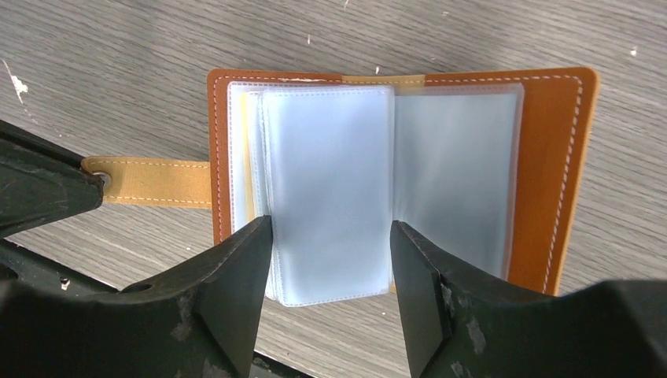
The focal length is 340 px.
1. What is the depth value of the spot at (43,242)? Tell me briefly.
The range from the camera to the spot at (43,242) is 21.0 centimetres.
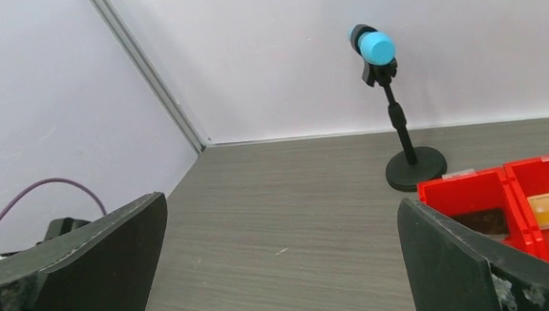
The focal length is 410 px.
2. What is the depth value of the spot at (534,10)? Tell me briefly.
The range from the camera to the spot at (534,10) is 63.5 centimetres.
